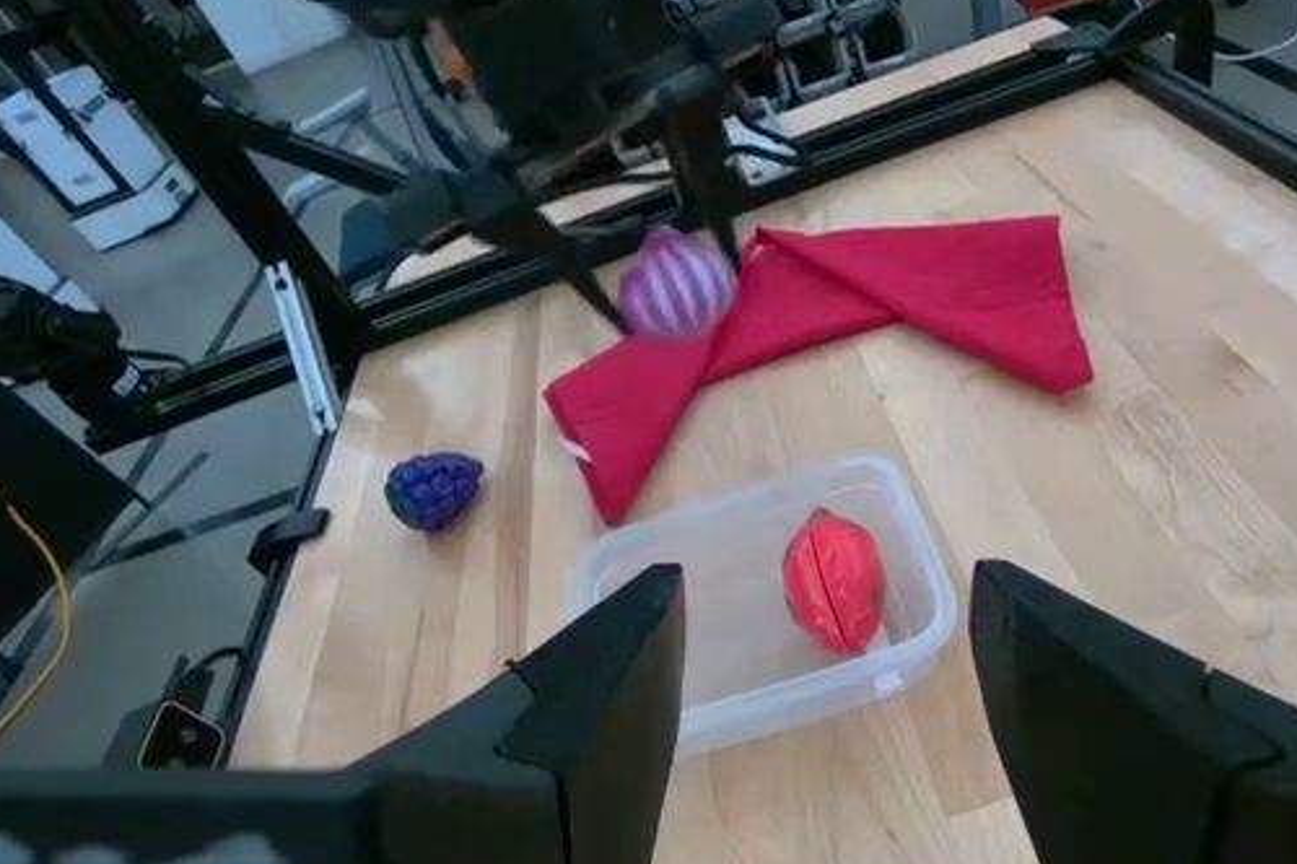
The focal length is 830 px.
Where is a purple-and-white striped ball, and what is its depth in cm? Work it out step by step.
Location: (680, 281)
Edges: (632, 270), (723, 315)
Span in pixels = √((723 - 632)² + (315 - 270)²) = 102 px
Physical span ≈ 4.3 cm
Distance = focal length · physical span / span in pixels = 830 · 4.3 / 102 = 35.0 cm
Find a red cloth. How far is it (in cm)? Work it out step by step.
Location: (968, 281)
Edges: (556, 415), (1064, 267)
Span in pixels = √((1064 - 556)² + (415 - 267)²) = 529 px
Physical span ≈ 35.1 cm
Distance = focal length · physical span / span in pixels = 830 · 35.1 / 529 = 55.1 cm
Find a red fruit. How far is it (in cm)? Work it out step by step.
Location: (831, 564)
Edges: (784, 582), (883, 582)
Span in pixels = 883 - 784 = 99 px
Physical span ≈ 4.6 cm
Distance = focal length · physical span / span in pixels = 830 · 4.6 / 99 = 38.6 cm
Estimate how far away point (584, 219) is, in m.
0.81
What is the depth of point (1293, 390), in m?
0.43
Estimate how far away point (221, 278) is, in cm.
356.4
